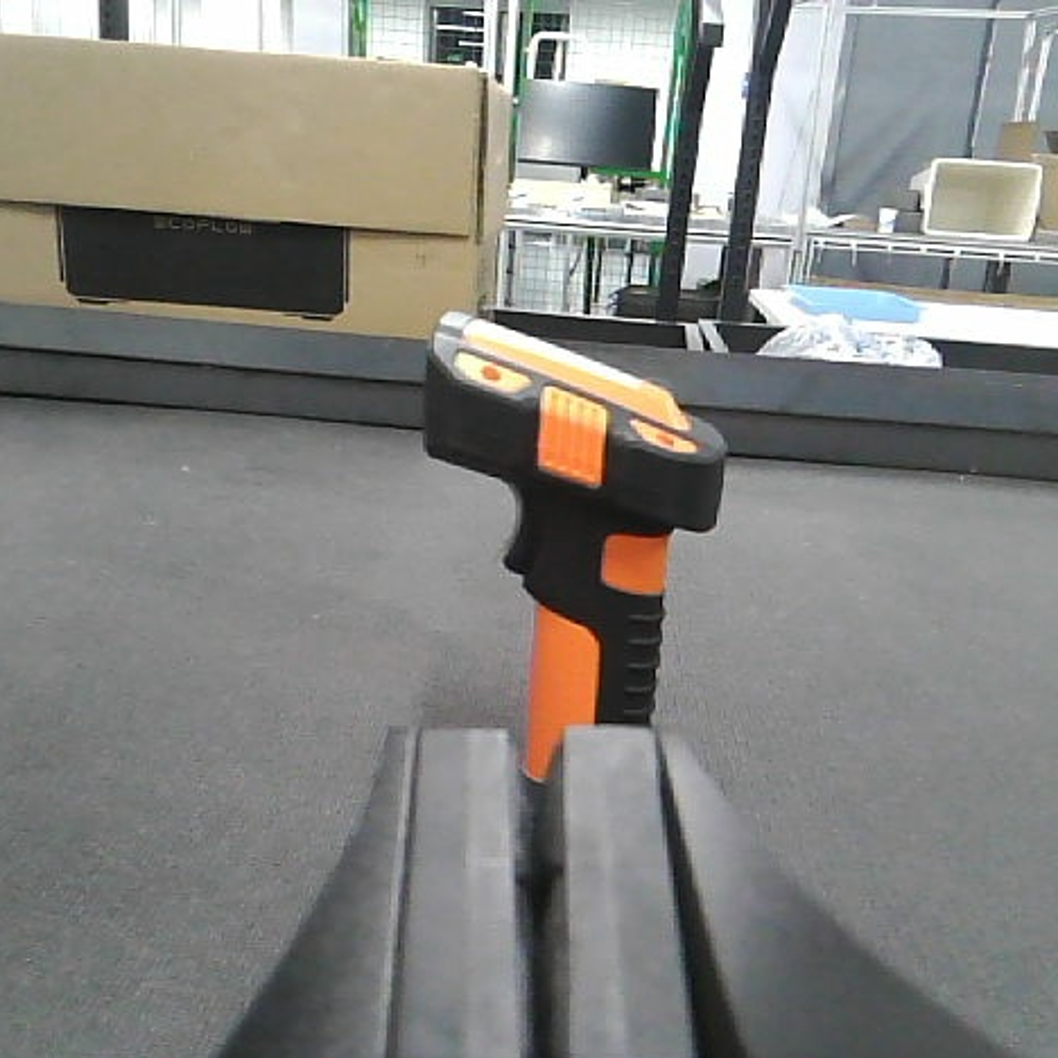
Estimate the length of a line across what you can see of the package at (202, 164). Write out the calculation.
Real size ≈ 21.2 cm
Edge pixels: (192, 314), (211, 50)
Size in the image = sqrt((211 - 192)^2 + (314 - 50)^2) = 265 px
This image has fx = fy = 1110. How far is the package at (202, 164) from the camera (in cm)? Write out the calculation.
Distance = focal length * real size / size in the image = 1110 * 21.2 / 265 = 88.8 cm
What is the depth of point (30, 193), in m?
0.929
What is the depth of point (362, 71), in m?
0.900
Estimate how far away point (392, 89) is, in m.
0.905
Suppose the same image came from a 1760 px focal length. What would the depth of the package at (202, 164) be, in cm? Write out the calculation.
Distance = focal length * real size / size in the image = 1760 * 21.2 / 265 = 140.8 cm
